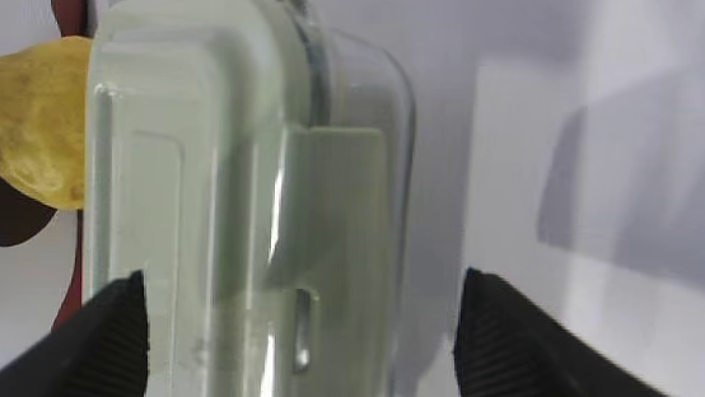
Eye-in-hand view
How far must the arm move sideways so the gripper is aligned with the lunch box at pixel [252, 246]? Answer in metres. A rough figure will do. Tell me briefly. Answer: It's 0.01 meters to the left.
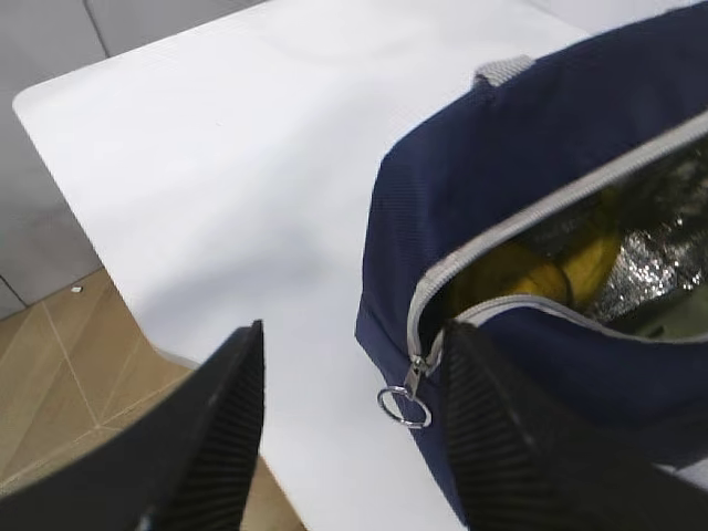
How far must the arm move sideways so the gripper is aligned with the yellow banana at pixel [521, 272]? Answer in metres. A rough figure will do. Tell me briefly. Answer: It's 0.10 meters to the right.
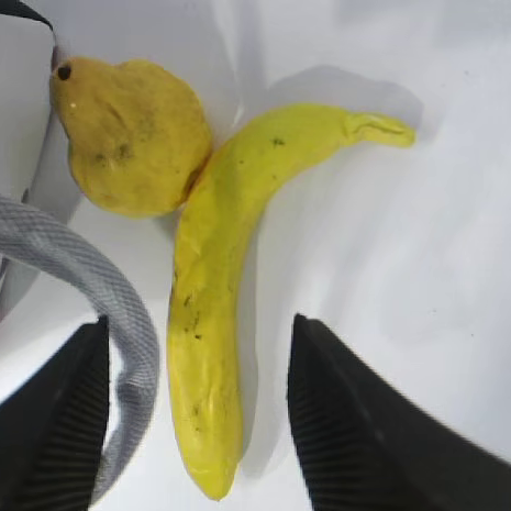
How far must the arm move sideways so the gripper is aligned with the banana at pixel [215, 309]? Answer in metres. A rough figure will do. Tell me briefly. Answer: It's 0.01 meters to the right.
